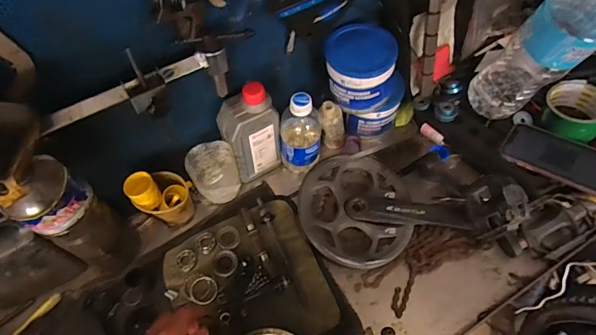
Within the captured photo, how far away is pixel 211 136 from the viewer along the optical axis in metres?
0.65

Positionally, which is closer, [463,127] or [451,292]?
[451,292]

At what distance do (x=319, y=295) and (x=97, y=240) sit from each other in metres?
0.31

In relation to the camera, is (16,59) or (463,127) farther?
(463,127)

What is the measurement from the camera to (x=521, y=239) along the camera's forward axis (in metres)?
0.59

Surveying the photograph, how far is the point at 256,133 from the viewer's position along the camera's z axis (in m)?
0.60

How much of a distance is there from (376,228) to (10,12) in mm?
512

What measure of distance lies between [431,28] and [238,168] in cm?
35.7

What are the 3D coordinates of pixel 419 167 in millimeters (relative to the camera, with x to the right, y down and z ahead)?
(202, 0, 686)

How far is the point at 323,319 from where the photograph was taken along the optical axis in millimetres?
558

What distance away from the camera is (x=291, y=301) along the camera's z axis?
56.9cm

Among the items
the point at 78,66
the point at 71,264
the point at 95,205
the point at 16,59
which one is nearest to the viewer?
the point at 16,59

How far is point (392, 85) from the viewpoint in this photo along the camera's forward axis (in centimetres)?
65.6

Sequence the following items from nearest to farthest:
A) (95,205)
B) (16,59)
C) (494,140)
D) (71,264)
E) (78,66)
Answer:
(16,59), (78,66), (95,205), (71,264), (494,140)

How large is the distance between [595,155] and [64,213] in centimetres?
70.3

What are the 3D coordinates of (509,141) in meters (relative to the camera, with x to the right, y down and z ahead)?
(0.329, -0.040, 0.640)

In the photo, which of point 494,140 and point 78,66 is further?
point 494,140

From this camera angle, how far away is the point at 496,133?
0.66m

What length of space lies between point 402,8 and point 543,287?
0.88m

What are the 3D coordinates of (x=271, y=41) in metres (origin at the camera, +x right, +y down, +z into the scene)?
(-0.037, -0.176, 0.571)

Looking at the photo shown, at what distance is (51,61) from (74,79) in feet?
0.10

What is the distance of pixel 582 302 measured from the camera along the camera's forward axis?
954 mm

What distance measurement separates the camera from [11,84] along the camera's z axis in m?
0.40
